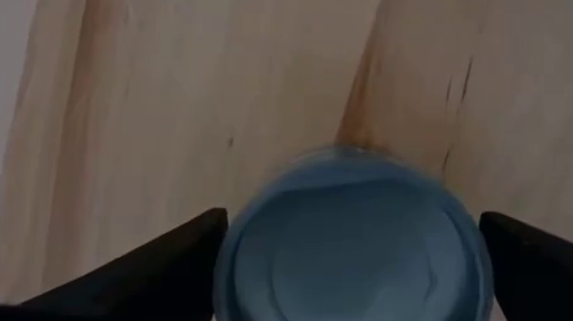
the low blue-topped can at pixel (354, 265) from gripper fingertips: 1.6 cm
